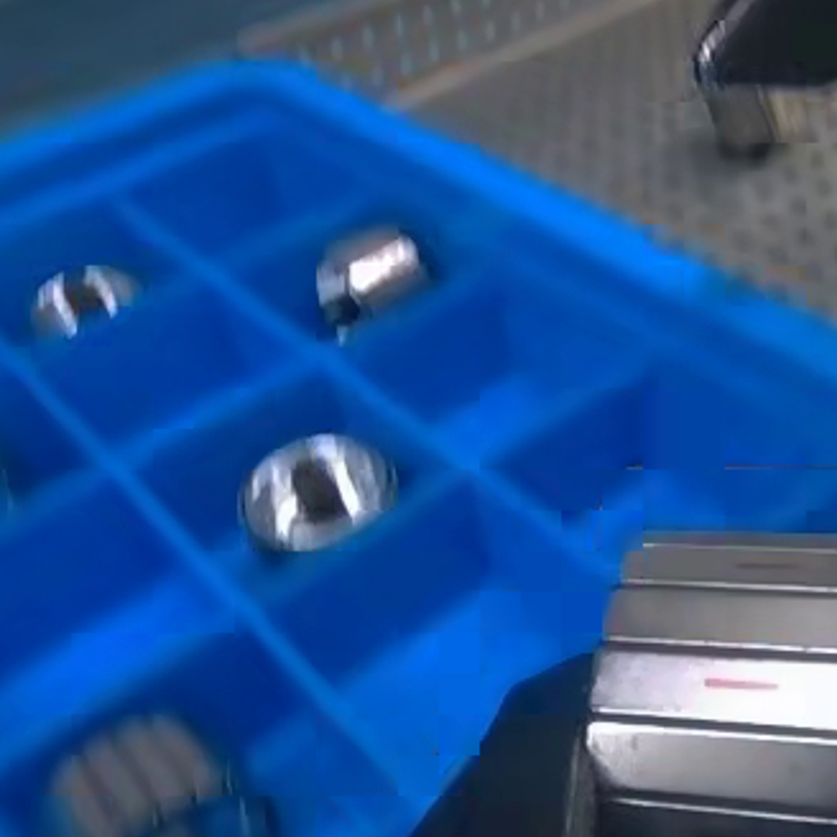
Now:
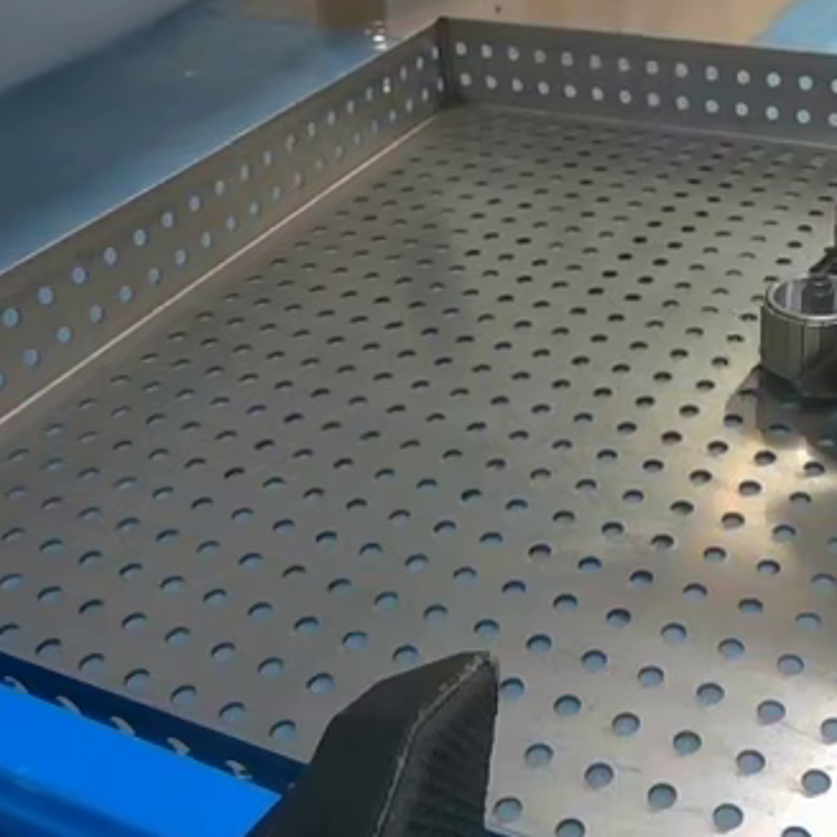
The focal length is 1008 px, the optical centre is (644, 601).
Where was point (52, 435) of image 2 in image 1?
[489, 88]
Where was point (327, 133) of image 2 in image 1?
out of view
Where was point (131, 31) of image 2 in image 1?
out of view
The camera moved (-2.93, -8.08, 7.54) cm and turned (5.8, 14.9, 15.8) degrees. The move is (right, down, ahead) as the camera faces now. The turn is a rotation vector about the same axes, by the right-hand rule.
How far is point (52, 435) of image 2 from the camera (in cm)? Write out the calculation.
Match in image 1: (489, 88)
Lens distortion: too large to triangulate
Depth ~ 32.8 cm
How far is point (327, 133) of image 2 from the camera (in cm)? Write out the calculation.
Match in image 1: out of view, so can't triangulate
Depth ~ 44.5 cm
